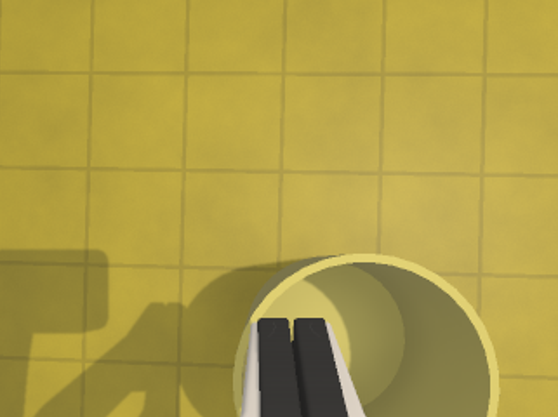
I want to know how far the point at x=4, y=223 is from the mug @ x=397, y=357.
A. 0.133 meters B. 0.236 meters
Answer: B
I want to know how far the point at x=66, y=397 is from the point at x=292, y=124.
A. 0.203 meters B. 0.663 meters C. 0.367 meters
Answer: A
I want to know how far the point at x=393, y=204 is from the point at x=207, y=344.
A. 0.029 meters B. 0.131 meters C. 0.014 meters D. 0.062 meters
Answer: B
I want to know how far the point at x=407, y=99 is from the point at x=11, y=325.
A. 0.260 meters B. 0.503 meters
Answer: A
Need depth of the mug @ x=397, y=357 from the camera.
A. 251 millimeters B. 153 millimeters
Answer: A
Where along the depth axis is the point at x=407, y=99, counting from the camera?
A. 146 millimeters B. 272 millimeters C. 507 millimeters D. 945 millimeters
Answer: B
